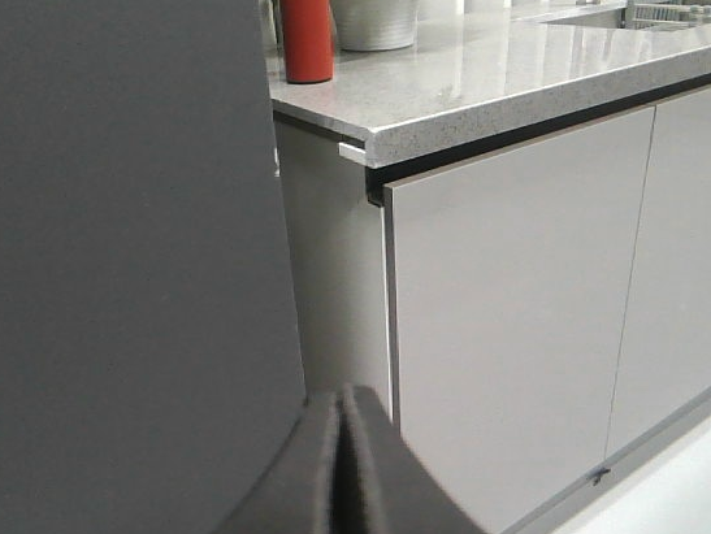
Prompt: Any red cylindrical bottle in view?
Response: Yep.

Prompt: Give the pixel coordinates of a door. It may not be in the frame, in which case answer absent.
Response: (91, 246)

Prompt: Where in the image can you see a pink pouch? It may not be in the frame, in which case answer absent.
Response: absent

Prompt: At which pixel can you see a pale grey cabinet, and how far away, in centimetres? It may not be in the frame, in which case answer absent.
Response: (506, 311), 91.9 cm

